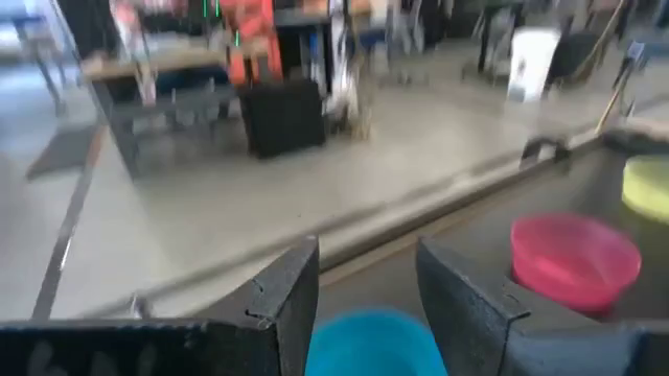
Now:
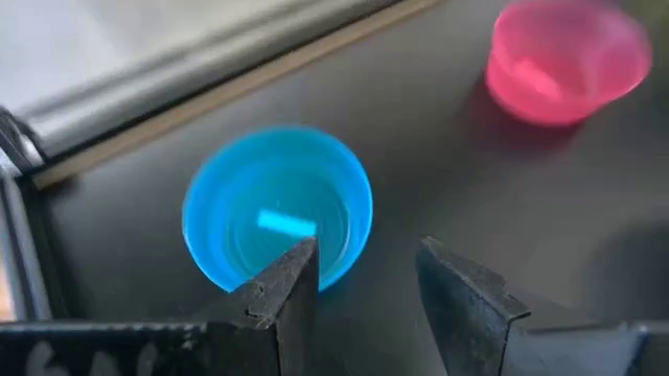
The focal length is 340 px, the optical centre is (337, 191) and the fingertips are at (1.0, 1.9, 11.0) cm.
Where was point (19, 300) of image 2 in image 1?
out of view
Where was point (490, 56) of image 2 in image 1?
[514, 253]
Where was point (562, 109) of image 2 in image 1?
[584, 291]
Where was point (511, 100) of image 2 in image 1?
[535, 284]
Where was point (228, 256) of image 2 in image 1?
out of view
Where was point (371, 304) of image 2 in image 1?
out of view
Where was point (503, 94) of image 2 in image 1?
[528, 279]
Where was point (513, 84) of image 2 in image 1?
[535, 272]
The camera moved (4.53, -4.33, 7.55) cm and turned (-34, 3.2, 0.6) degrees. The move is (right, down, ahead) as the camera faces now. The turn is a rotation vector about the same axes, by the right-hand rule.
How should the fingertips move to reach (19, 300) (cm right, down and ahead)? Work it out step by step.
In image 1: out of view, so can't triangulate
Depth ≈ 23.0 cm
Right of the camera ≈ -21.8 cm
Down from the camera ≈ 7.5 cm
Offset = (right, down, depth) - fingertips = (-21.8, 7.5, 23.0) - (1.0, 1.9, 11.0) = (-22.8, 5.6, 12.0) cm
Would the fingertips close on that exact spot? no
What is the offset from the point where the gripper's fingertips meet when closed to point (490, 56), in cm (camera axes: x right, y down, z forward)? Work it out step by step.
In image 1: (514, 253)
Lens distortion: small, but the parallax is too slight for a reliable depth
Depth ≈ 28.5 cm
Right of the camera ≈ 13.0 cm
Down from the camera ≈ -11.4 cm
Offset = (right, down, depth) - fingertips = (13.0, -11.4, 28.5) - (1.0, 1.9, 11.0) = (12.0, -13.3, 17.5) cm
Would the fingertips close on that exact spot? no
